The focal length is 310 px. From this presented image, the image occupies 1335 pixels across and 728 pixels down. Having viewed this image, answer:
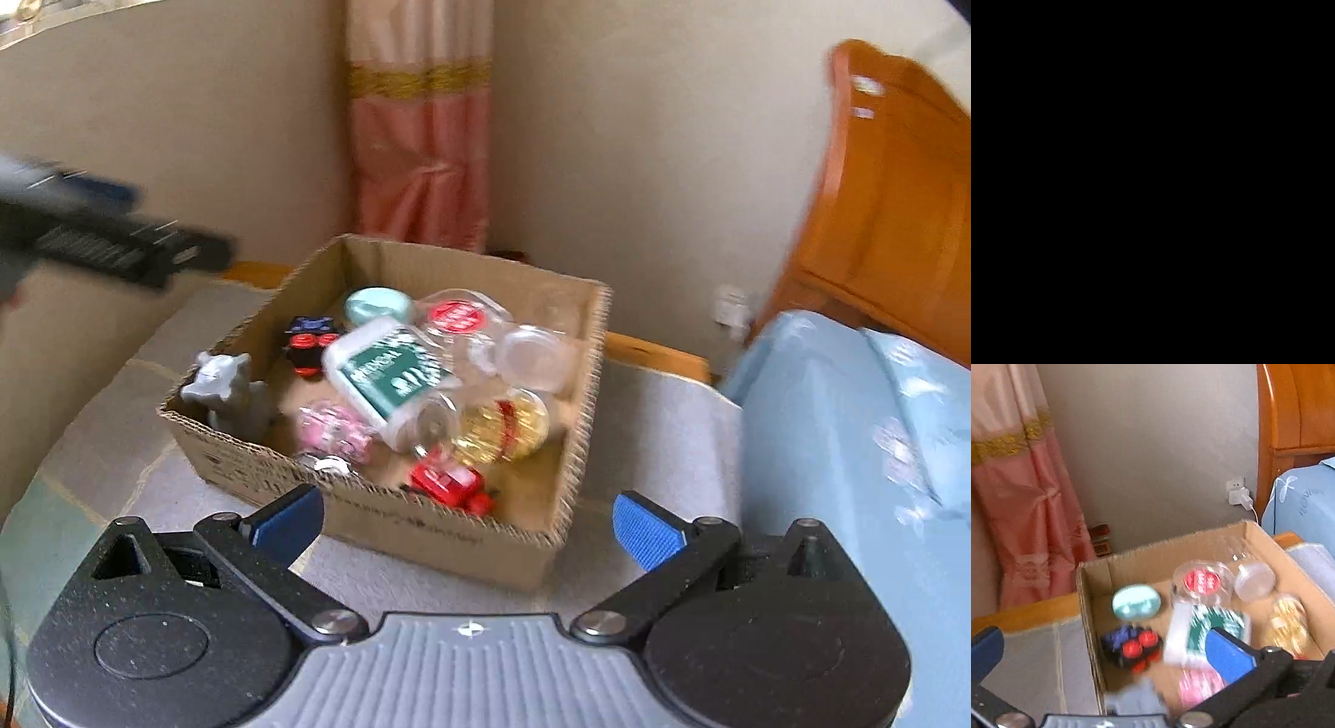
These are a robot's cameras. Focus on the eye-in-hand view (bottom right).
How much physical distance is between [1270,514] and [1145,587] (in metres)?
0.816

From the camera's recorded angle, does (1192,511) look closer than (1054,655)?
No

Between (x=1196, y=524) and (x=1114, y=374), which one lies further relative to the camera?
(x=1196, y=524)

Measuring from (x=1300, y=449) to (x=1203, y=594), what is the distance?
33.98 inches

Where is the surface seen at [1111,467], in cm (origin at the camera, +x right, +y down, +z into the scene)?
(-13.7, -27.1, 104.2)

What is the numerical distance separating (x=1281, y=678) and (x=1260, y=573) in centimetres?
29.5

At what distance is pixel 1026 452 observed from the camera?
617mm

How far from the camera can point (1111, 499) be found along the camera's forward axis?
3.641 ft

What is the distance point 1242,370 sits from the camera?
3.187 ft

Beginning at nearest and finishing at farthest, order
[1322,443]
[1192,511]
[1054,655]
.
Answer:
[1054,655]
[1322,443]
[1192,511]

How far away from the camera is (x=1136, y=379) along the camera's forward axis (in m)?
0.908

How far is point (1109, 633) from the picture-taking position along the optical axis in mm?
330

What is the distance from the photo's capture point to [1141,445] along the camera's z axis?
40.68 inches

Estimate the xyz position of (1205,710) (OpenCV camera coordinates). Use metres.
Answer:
(0.013, 0.038, 0.065)

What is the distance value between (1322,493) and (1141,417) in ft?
2.067

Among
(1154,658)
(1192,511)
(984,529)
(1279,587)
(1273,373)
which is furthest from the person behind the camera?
(1192,511)

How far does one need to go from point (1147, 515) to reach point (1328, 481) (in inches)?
26.85

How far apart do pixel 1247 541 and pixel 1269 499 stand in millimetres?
718

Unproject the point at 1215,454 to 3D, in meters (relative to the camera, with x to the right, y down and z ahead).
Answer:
(0.241, -0.344, 1.132)

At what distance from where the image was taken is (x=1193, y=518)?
1.260 metres

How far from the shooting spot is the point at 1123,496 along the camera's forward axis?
3.657 feet

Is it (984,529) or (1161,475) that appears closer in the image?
(984,529)

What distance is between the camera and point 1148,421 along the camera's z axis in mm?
994
